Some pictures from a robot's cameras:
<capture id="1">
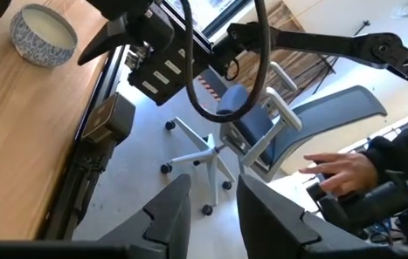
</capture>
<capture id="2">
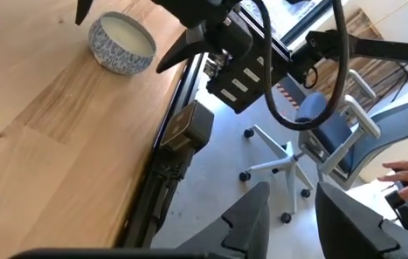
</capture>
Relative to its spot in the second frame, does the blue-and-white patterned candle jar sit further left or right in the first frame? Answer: left
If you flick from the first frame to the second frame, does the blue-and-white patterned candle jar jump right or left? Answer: right
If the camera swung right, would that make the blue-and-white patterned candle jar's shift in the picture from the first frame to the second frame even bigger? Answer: no
